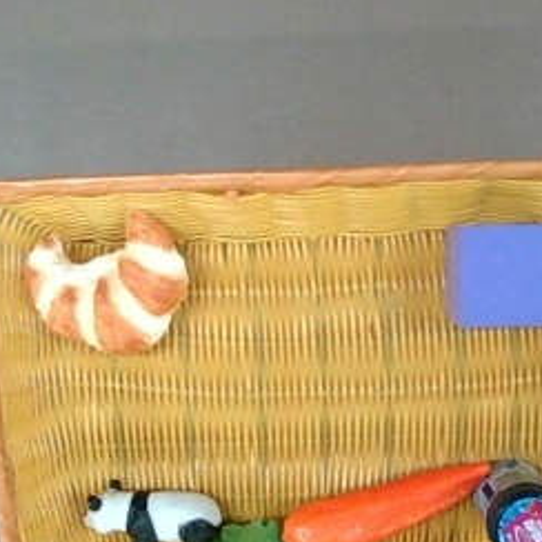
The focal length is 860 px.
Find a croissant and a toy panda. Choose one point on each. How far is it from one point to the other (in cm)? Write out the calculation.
Croissant: at (112, 300), depth ≈ 53.0 cm
Toy panda: at (156, 518), depth ≈ 56.5 cm
Gap across the image ≈ 14.2 cm
Depth gap = 56.5 − 53.0 = 3.5 cm
Straight-line distance = √(gap across the image² + depth gap²) = √(14.2² + 3.5²) = 14.6 cm
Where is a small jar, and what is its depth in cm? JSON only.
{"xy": [527, 518], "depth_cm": 50.5}
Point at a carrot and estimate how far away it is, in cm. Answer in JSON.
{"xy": [325, 529], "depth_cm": 56.0}
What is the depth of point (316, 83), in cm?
56.6
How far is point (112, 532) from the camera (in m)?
0.587
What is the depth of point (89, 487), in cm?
58.9
